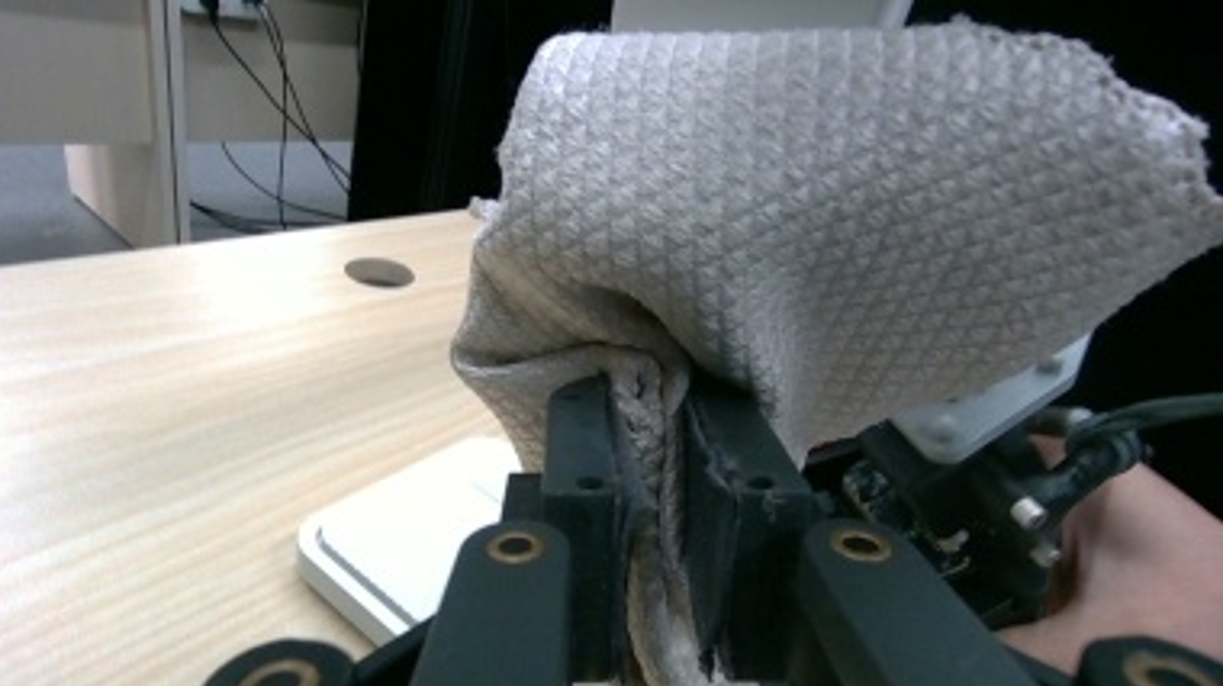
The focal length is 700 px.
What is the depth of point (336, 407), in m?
0.37
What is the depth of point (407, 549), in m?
0.27
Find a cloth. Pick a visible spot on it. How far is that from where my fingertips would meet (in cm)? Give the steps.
Where the fingertips would meet: pixel (646, 434), depth ≈ 11.4 cm
Cloth: pixel (831, 217), depth ≈ 8.4 cm
Ahead = object depth - fingertip depth = 8.4 - 11.4 = -3.0 cm
Right of the fingertips ≈ 2.0 cm
Down from the fingertips ≈ -2.8 cm
Distance = sqrt(ahead^2 + right^2 + down^2) = sqrt((-3.0)^2 + 2.0^2 + (-2.8)^2) = 4.6 cm
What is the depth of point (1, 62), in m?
1.22
